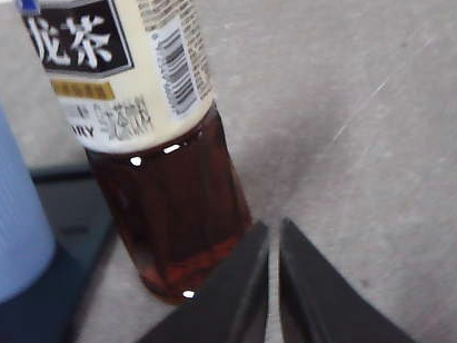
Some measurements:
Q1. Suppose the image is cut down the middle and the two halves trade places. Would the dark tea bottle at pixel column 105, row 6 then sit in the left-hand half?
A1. no

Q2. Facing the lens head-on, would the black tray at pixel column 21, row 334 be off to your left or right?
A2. right

